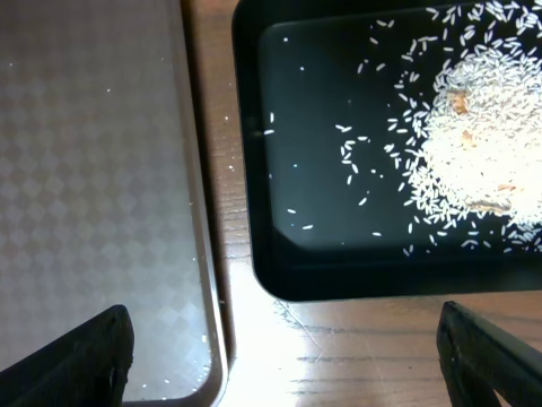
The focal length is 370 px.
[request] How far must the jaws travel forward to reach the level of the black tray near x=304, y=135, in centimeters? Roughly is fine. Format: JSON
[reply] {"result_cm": 17}
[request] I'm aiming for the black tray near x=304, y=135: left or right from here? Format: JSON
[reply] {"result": "right"}
